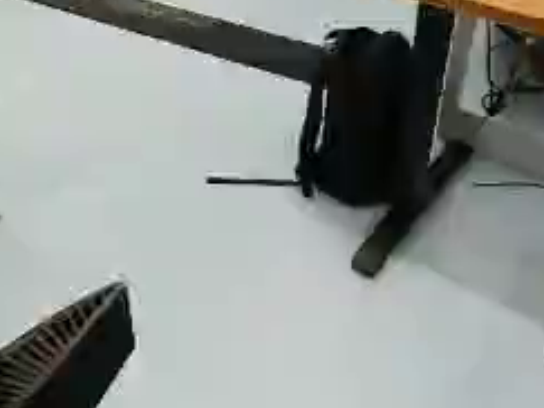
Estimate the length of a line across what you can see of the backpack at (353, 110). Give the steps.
Real span ≈ 43.7 cm
Edges: (344, 199), (363, 28)
Span in pixels = √((363 - 344)² + (199 - 28)²) = 172 px
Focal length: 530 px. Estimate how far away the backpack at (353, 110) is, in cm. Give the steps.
Distance = focal length · real span / span in pixels = 530 · 43.7 / 172 = 134.7 cm
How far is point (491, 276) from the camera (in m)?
1.248
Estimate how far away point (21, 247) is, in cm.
127.7
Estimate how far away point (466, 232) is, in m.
1.358
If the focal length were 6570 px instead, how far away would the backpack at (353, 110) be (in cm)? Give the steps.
Distance = focal length · real span / span in pixels = 6570 · 43.7 / 172 = 1669.2 cm
